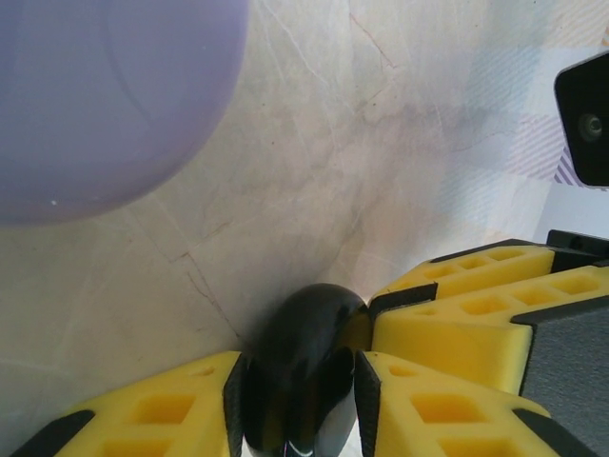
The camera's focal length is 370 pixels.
Input: From the camera, how far is the black charging case @ 309,333 (millimeters)?
Output: 88 mm
Input: Looking at this photo, is the point at 390,279 or the point at 103,231 farther from where the picture was taken?
Output: the point at 390,279
Input: What's the distance from my viewpoint to the point at 237,307 (millimeters)?
Output: 89 mm
